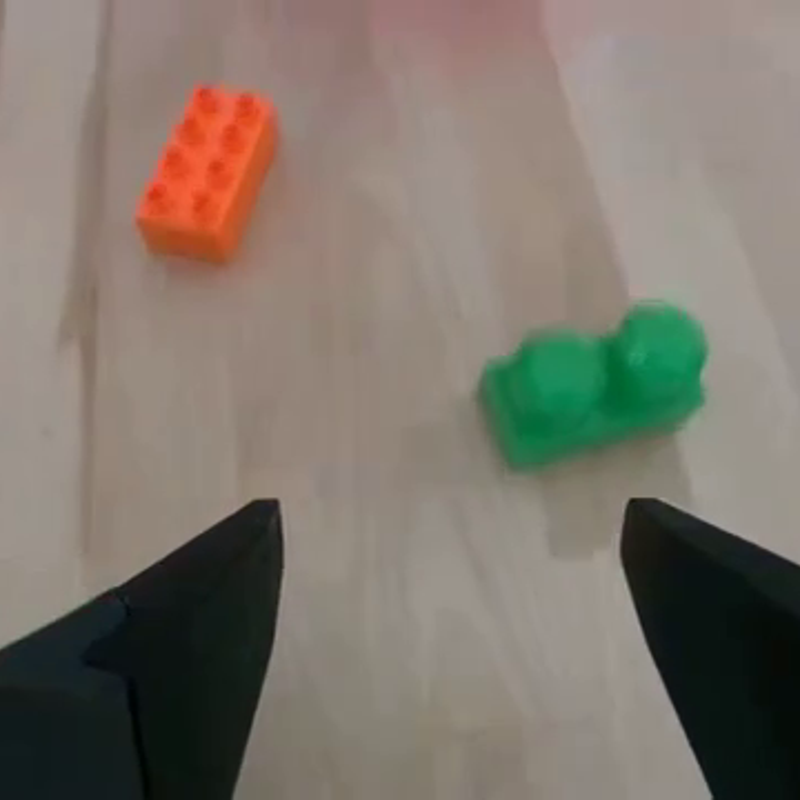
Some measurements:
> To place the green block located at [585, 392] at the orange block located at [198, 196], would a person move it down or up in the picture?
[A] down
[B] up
B
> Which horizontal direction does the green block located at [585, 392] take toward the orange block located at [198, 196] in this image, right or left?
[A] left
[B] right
A
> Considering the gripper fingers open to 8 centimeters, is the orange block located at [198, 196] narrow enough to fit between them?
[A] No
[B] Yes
B
